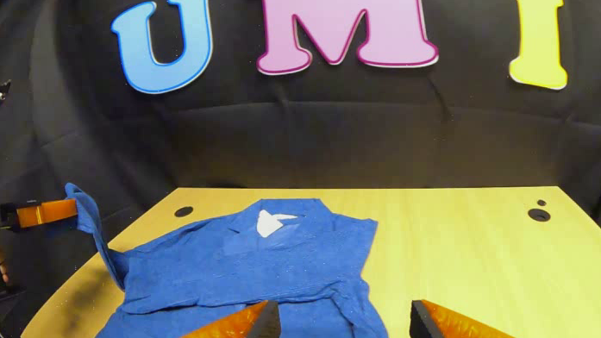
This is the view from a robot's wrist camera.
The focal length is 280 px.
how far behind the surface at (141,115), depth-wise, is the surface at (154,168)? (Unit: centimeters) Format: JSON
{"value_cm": 13.4}

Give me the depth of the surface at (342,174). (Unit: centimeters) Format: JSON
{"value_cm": 66.9}

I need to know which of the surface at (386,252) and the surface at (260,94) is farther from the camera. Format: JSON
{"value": "surface at (260,94)"}

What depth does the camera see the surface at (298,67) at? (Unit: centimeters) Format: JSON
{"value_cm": 53.7}

